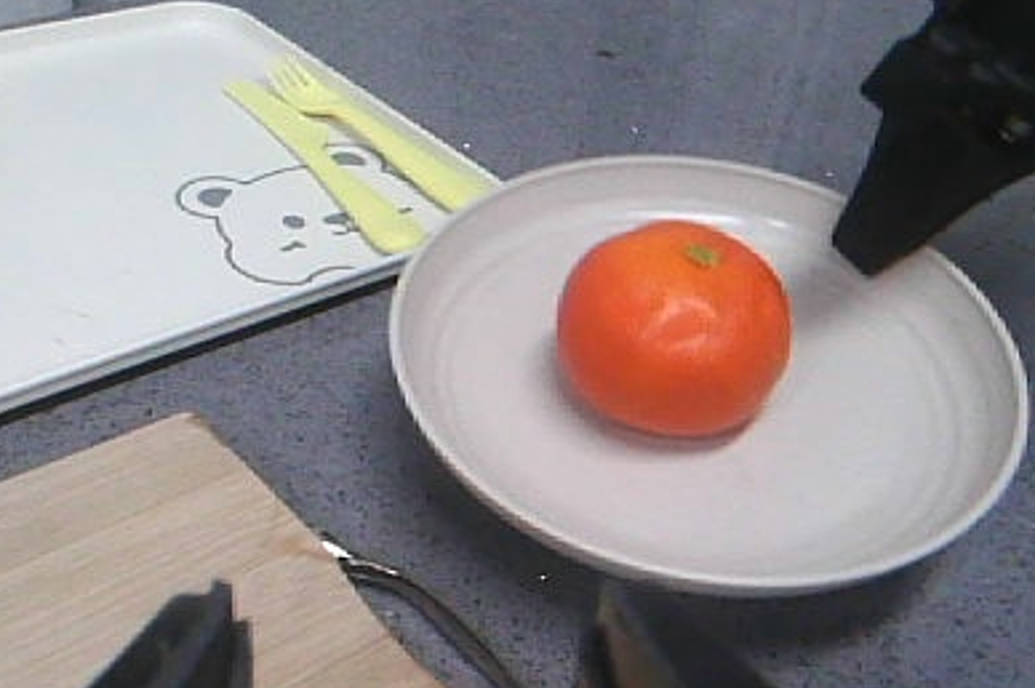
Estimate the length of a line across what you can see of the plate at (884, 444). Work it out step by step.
Real size ≈ 19.2 cm
Edges: (398, 376), (1022, 376)
Size in the image = 1022 - 398 = 624 px
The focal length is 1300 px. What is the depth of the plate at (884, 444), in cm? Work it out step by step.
Distance = focal length × real size / size in the image = 1300 × 19.2 / 624 = 40.0 cm
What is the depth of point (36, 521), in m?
0.379
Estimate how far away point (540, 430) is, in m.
0.419
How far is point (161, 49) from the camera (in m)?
0.680
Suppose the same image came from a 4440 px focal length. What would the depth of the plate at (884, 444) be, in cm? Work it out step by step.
Distance = focal length × real size / size in the image = 4440 × 19.2 / 624 = 136.6 cm
